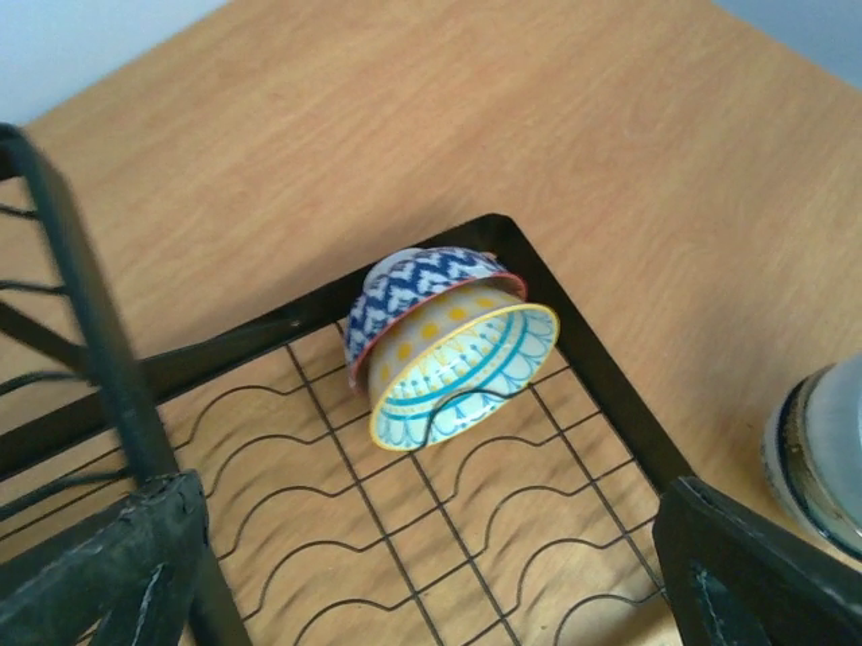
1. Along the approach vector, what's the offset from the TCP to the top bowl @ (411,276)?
183 millimetres
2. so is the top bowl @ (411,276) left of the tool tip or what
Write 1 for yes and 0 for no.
1
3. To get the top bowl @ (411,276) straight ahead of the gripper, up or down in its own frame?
down
